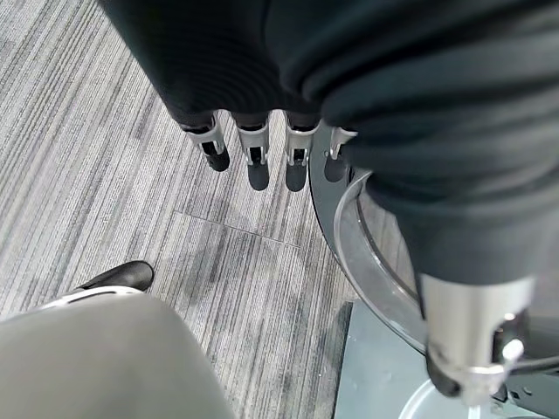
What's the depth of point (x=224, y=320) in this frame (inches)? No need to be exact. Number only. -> 22
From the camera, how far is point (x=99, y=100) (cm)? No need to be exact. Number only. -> 52
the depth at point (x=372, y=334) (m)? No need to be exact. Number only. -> 0.54
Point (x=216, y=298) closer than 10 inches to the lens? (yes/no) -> No.
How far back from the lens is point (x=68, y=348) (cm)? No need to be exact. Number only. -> 16
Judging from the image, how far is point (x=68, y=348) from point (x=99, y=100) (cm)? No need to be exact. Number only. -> 53
